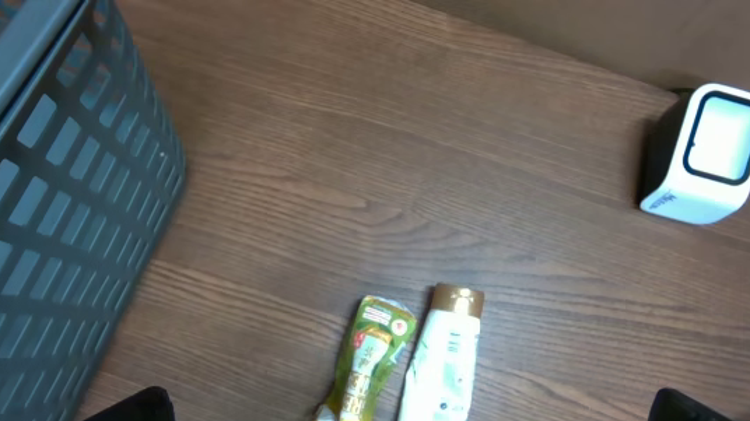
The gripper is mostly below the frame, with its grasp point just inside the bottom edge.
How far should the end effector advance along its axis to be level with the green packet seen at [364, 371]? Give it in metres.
Roughly 0.230 metres ahead of the tips.
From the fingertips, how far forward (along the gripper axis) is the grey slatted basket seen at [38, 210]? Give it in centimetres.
Looks like 15.5 centimetres.
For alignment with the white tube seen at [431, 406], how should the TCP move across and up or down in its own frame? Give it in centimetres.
It's 2.5 centimetres right and 22.9 centimetres down in the gripper's frame.
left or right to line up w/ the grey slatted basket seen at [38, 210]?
I'd say left.
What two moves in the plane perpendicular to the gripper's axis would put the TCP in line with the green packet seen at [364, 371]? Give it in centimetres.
Go 3.3 centimetres left and 18.6 centimetres down.
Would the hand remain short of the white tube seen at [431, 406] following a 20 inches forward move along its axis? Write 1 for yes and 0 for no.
0
